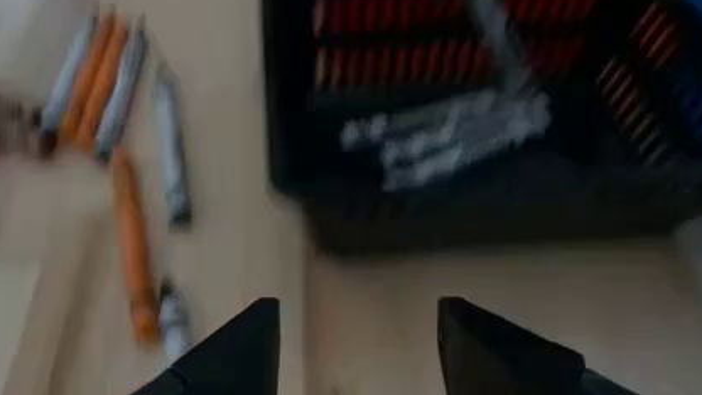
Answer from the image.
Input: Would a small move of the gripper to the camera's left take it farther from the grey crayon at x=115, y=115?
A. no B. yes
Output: A
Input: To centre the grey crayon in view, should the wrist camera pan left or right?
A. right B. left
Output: B
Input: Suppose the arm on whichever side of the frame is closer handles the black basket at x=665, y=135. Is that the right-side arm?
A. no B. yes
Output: B
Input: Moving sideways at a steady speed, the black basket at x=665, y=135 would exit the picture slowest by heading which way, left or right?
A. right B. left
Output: B
